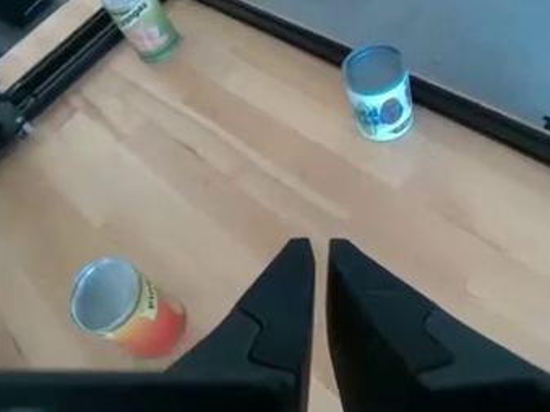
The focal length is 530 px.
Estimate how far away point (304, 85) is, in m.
0.65
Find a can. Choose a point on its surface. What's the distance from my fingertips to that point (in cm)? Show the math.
Where the fingertips would meet: pixel (325, 261), depth: about 10.9 cm
Can: pixel (132, 4), depth: about 68.9 cm
Forward = object depth - fingertip depth = 68.9 - 10.9 = 58.0 cm
Right of the fingertips: about -19.7 cm
Down from the fingertips: about -23.9 cm
Distance = sqrt(forward^2 + right^2 + down^2) = sqrt(58.0^2 + (-19.7)^2 + (-23.9)^2) = 65.8 cm
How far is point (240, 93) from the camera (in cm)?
66.9
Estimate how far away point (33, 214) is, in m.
0.66
